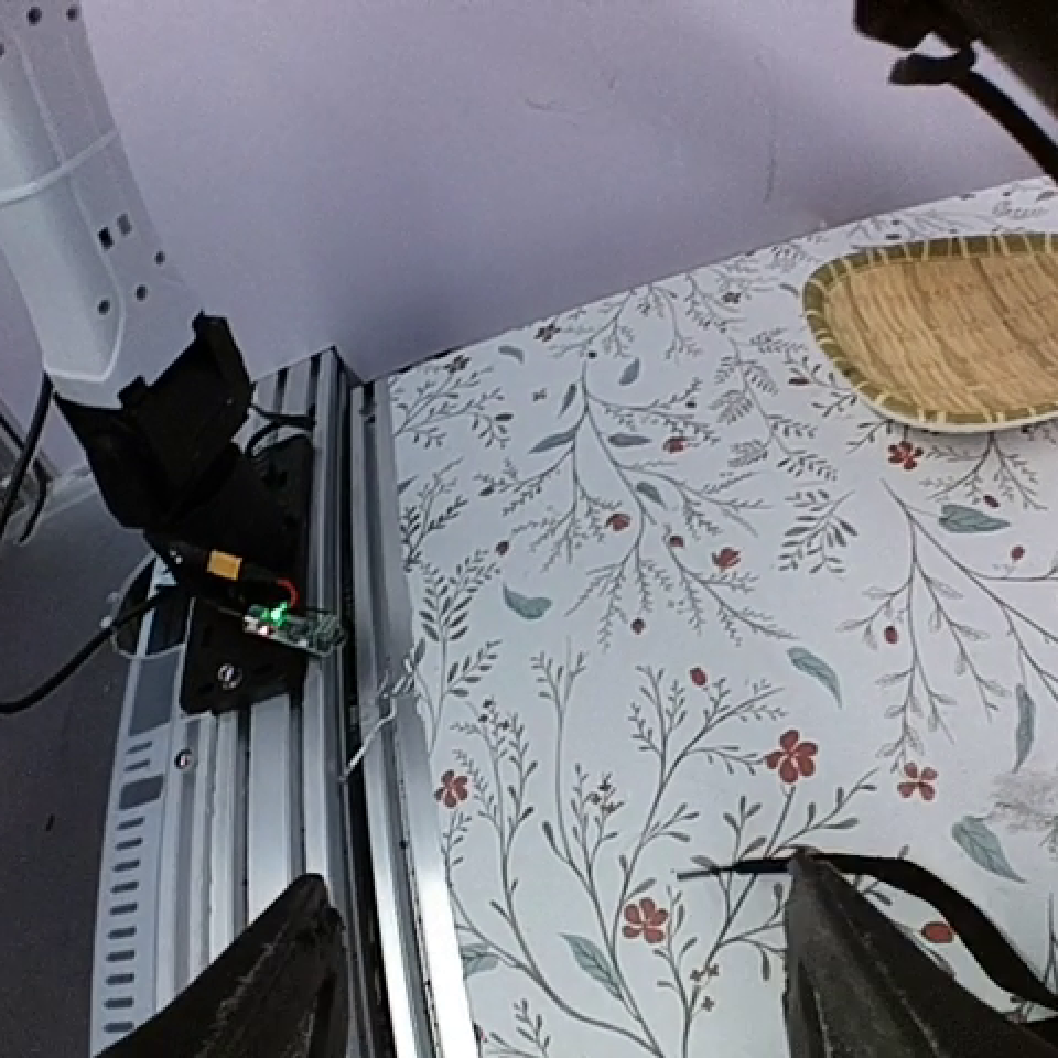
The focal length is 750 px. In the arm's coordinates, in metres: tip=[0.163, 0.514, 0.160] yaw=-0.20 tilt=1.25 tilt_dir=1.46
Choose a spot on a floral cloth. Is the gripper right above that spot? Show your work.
Floral cloth: pixel (735, 616)
Spot straight below the gripper: (695, 1028)
Gap right in the picture ≈ 0.033 m
Gap up in the picture ≈ 0.158 m
Picture right, in the arm's axes = (cos(yaw), sin(yaw)) = (cos(-0.20), sin(-0.20)) = (0.980, -0.199)
Picture up, in the arm's axes = (-sin(yaw), cos(yaw)) = (0.199, 0.980)
Move = gap right · picture right + gap up · picture up = 0.033 · (0.980, -0.199) + 0.158 · (0.199, 0.980) = (0.064, 0.148) m
Target = tip + move = (0.163, 0.514) + (0.064, 0.148) = (0.227, 0.662) m
Distance to move = √(0.064² + 0.148²) = 0.161 m
Lined up (within 0.02 m)? 0.161 ≥ 0.02, so no
